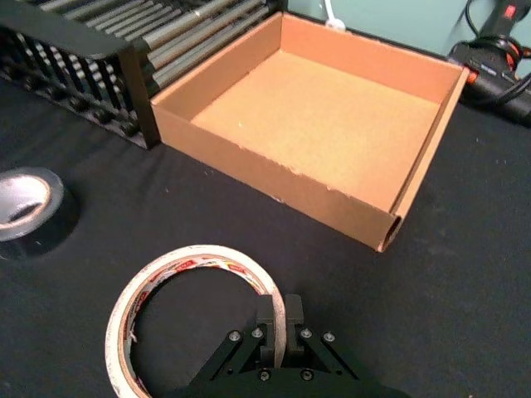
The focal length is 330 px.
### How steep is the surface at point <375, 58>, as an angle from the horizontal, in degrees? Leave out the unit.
87

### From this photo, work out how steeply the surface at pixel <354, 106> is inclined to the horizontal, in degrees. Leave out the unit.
0

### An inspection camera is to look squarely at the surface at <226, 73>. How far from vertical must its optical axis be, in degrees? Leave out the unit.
89

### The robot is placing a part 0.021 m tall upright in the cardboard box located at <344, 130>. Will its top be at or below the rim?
yes

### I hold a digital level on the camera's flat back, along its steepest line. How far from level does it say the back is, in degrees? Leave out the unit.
39

